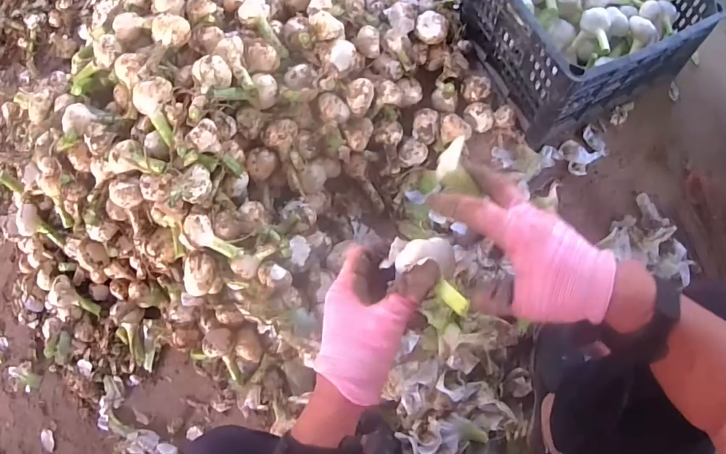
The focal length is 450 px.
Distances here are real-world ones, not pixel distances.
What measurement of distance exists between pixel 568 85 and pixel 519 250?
1.183ft

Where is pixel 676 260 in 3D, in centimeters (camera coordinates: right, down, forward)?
(56.8, 8.3, 66.8)

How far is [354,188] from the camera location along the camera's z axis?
76.3 centimetres

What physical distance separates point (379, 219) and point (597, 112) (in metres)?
0.458

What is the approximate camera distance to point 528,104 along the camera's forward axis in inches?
28.07

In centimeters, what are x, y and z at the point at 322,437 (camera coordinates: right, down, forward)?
(-2.5, 15.2, 29.7)

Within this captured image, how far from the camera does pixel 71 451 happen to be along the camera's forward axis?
69.0 centimetres

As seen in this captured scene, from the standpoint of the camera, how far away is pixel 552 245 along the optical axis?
30.7cm

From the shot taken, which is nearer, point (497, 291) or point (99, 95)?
point (497, 291)

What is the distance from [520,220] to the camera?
0.315 meters

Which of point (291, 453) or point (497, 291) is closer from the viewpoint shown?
point (291, 453)

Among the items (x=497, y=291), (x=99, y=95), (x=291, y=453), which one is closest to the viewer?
(x=291, y=453)

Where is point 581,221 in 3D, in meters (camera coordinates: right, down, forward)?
(0.392, 0.002, 0.739)

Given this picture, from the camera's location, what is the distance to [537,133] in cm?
72.3

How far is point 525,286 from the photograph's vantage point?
31.5 cm

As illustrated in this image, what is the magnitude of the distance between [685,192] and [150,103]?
963 millimetres

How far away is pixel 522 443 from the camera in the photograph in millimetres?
661

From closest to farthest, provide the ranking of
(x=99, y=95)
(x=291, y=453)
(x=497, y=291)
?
(x=291, y=453), (x=497, y=291), (x=99, y=95)

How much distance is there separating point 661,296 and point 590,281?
2.43 inches

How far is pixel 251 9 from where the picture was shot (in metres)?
0.632

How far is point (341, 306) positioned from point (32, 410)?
84.4 cm

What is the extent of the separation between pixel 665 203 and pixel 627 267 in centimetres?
58.0
